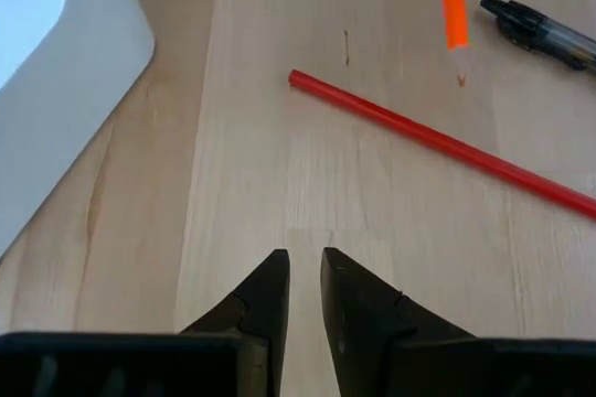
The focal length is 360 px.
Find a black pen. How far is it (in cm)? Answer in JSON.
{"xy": [543, 36], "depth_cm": 16.2}
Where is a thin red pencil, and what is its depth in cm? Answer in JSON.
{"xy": [551, 191], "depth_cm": 14.7}
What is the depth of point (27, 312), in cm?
16.7
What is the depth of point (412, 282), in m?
0.15
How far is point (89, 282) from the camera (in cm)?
16.7
